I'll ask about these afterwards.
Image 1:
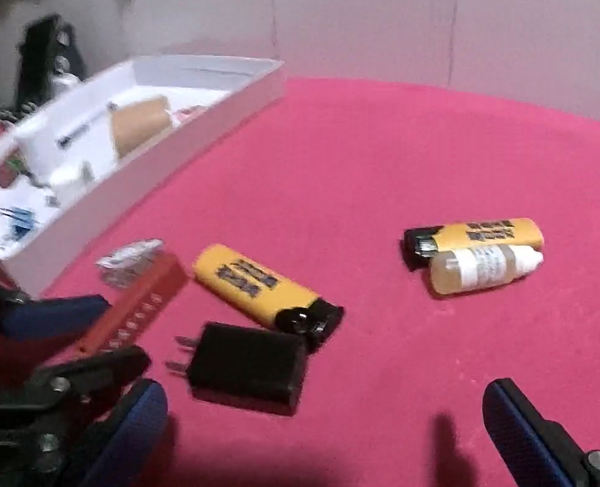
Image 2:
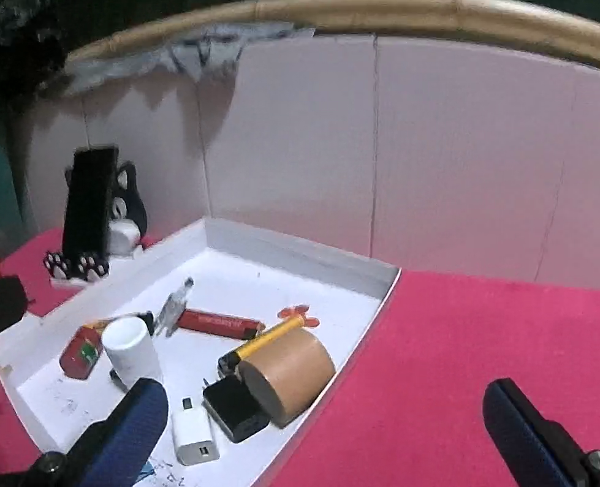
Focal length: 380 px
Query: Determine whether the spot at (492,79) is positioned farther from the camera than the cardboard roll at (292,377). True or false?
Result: true
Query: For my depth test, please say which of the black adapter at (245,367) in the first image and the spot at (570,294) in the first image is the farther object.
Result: spot at (570,294) in the first image
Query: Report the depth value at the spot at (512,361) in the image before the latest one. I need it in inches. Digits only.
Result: 5.5
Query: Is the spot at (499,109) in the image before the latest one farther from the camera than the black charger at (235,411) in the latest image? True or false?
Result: true
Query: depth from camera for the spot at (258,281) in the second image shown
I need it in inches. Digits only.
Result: 15.8
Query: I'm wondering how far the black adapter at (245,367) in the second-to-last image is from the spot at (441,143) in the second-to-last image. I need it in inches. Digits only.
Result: 9.1
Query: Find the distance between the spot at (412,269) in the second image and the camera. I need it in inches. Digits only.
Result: 16.1
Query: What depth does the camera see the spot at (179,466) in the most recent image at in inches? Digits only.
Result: 8.2
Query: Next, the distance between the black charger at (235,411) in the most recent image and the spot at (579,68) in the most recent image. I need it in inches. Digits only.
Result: 16.8
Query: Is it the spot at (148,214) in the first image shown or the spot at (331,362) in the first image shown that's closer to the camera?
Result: spot at (331,362) in the first image shown
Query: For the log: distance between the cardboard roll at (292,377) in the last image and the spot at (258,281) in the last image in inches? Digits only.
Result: 7.2
